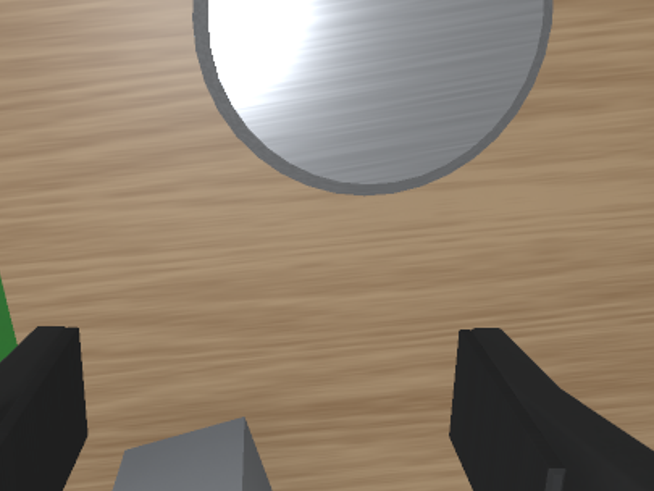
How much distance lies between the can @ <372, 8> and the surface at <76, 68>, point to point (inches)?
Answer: Best guess: 3.4 in.
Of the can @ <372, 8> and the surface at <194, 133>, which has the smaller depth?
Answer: Closer: the can @ <372, 8>
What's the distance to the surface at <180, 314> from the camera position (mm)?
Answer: Somewhere near 203 mm.
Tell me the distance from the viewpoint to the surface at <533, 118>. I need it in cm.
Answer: Its depth is about 19.3 cm.
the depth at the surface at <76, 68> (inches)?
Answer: It's roughly 6.8 in from the lens.
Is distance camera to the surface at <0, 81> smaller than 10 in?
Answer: yep
